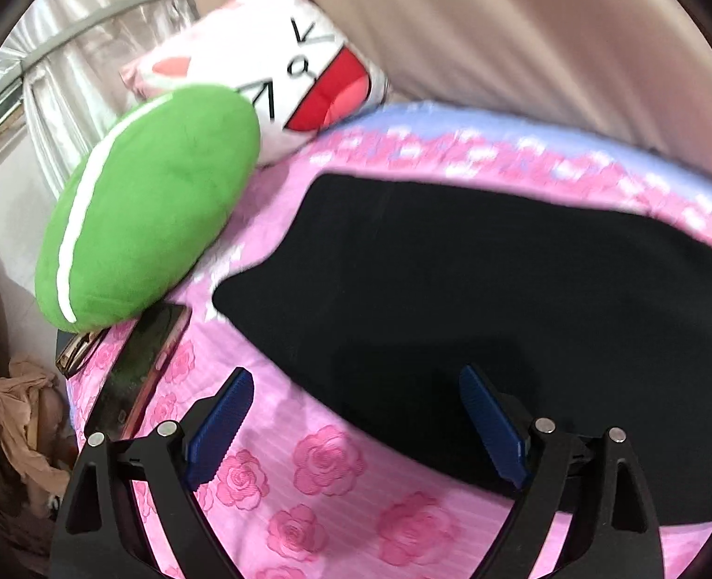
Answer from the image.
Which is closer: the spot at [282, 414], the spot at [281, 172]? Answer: The spot at [282, 414]
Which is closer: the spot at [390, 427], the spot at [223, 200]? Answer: The spot at [390, 427]
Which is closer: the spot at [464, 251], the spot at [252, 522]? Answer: The spot at [252, 522]
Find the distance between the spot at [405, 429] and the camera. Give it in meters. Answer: 0.126 m
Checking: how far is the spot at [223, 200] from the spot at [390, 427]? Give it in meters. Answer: 0.236 m
